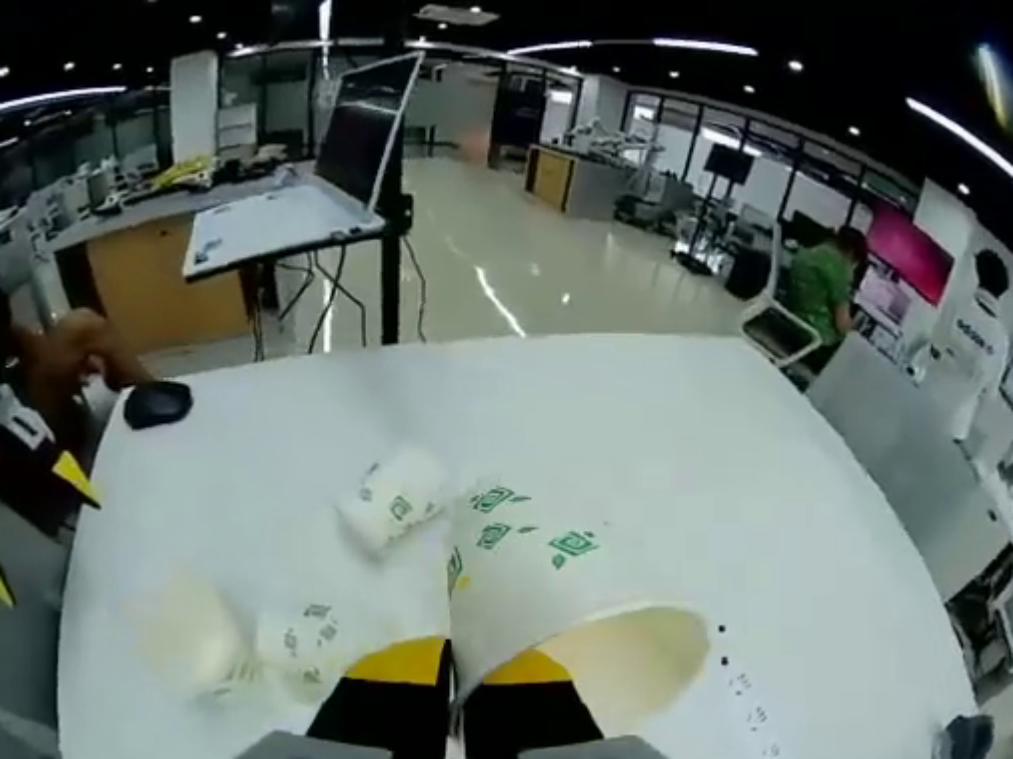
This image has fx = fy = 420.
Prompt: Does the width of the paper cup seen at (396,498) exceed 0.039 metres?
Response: Yep

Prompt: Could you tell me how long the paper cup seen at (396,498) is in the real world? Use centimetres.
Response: 8.6 centimetres

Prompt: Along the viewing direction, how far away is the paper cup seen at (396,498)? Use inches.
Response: 12.6 inches

